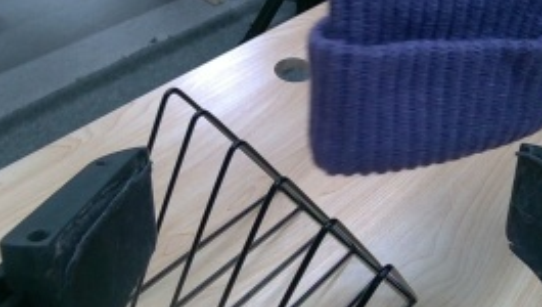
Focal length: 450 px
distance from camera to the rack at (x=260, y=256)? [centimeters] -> Approx. 38.1 cm.
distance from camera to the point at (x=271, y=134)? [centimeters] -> Approx. 47.9 cm.
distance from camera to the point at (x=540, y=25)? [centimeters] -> Approx. 15.5 cm.
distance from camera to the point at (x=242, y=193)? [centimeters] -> Approx. 42.7 cm.
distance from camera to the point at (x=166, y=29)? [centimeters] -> Approx. 162.4 cm.
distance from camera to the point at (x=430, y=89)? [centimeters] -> Approx. 16.1 cm.
